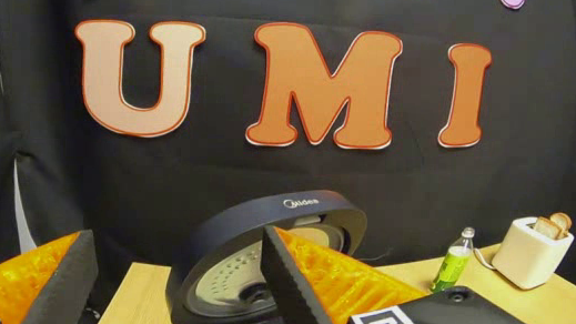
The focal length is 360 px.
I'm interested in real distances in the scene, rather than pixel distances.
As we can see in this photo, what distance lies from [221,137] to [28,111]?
0.536 m

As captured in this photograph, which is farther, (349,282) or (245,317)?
(245,317)

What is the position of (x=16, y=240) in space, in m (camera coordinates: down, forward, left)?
(0.324, 0.820, 0.762)

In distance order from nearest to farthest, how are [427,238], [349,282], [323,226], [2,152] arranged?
[349,282]
[323,226]
[2,152]
[427,238]

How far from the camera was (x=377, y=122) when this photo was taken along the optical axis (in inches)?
33.30

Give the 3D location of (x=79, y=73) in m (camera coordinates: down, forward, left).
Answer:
(-0.247, 0.771, 0.533)

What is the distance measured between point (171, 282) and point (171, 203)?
523 millimetres

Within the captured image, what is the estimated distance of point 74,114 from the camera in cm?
82.4

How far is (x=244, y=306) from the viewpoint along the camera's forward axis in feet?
1.481

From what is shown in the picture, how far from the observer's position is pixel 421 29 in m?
0.810

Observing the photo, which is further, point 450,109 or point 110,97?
point 450,109

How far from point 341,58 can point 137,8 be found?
1.670ft

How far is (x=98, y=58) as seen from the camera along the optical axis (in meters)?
0.738

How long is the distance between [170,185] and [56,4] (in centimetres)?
64.4

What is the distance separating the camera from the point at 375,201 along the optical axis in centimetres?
91.3

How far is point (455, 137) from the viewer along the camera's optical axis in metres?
0.914

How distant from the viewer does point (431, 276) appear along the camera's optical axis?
0.901 meters

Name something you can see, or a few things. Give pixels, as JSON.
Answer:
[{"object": "green bottle", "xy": [453, 263]}, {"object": "toaster", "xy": [533, 251]}]
